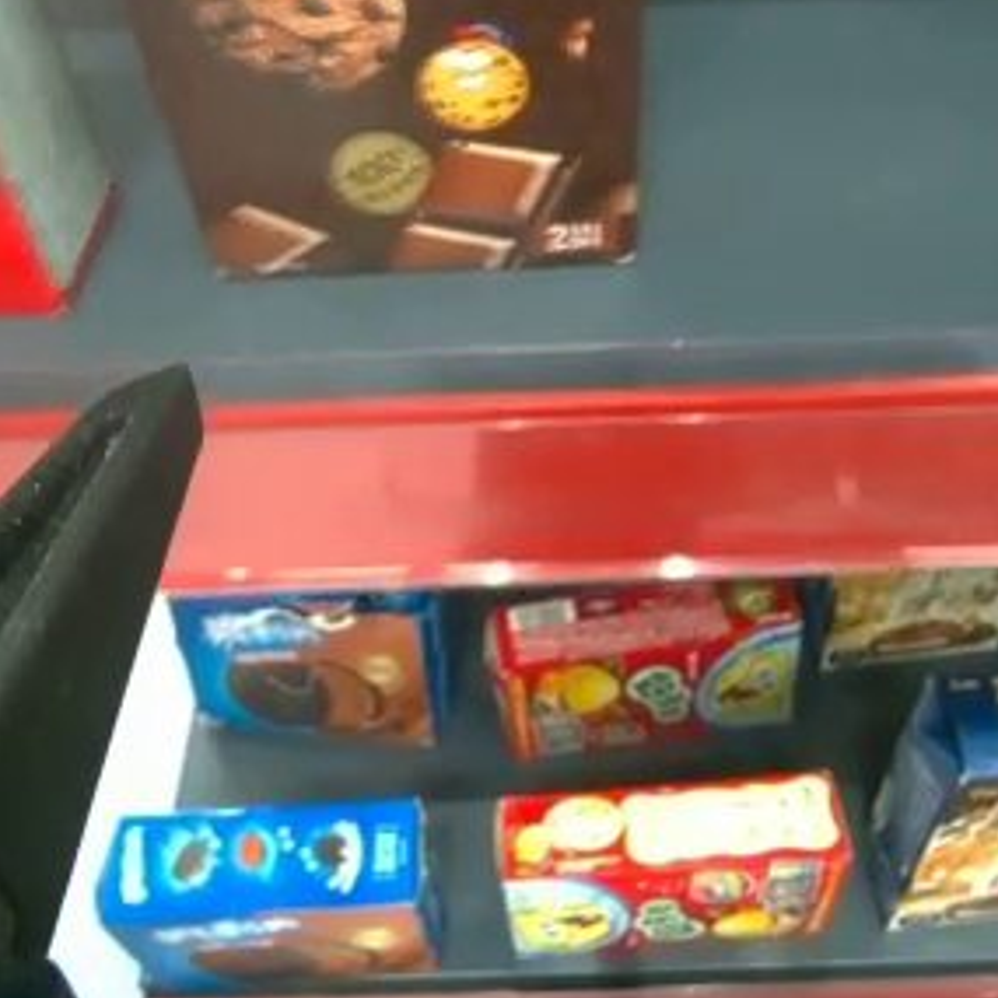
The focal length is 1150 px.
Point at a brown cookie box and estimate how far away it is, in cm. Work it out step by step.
Location: (355, 176)
Edges: (145, 57), (639, 57)
Size in the image = 639 - 145 = 494 px
Real size ≈ 8.7 cm
Distance = focal length · real size / size in the image = 1150 · 8.7 / 494 = 20.3 cm
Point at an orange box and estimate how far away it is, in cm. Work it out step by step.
Location: (674, 859)
Edges: (504, 879), (849, 850)
Size in the image = √((849 - 504)² + (879 - 850)²) = 346 px
Real size ≈ 13.9 cm
Distance = focal length · real size / size in the image = 1150 · 13.9 / 346 = 46.2 cm
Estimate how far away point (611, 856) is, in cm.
45.8
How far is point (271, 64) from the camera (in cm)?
20.1
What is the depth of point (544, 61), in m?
0.204
